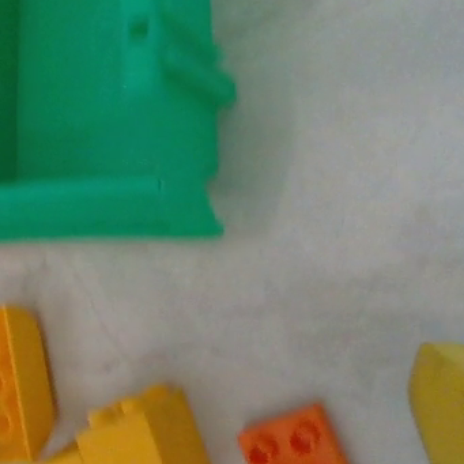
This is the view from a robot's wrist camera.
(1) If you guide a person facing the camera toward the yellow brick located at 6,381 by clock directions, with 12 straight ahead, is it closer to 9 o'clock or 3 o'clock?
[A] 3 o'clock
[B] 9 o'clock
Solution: [A] 3 o'clock
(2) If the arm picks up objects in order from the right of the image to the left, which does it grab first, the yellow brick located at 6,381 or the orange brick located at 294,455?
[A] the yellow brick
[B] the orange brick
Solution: [B] the orange brick
